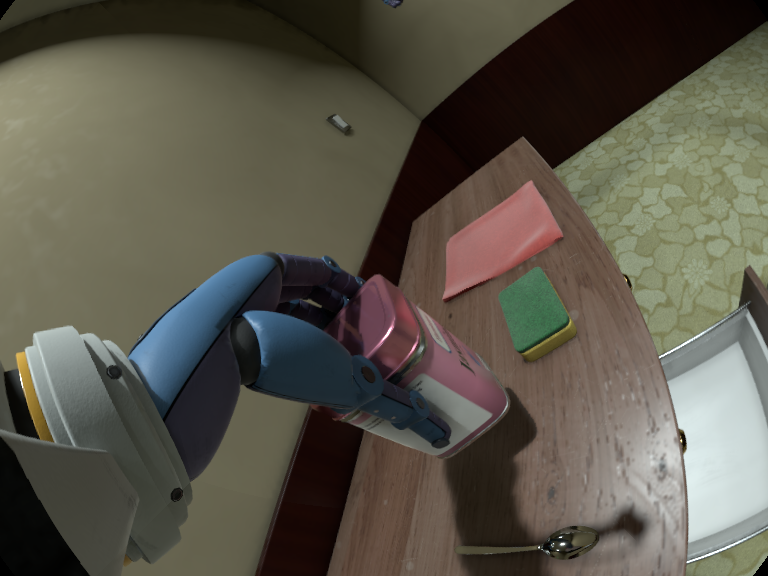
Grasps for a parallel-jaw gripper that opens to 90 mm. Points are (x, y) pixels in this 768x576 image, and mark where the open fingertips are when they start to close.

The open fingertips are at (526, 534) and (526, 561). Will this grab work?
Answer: Yes

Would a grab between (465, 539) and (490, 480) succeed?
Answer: No

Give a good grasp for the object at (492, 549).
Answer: [[530, 532], [532, 561]]

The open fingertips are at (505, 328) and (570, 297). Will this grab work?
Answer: Yes

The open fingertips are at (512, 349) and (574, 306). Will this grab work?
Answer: Yes

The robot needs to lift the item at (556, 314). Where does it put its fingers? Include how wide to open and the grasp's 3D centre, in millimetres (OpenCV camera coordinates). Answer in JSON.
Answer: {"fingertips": [[508, 335], [569, 295]], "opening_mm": 86, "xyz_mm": [175, 32, 286]}

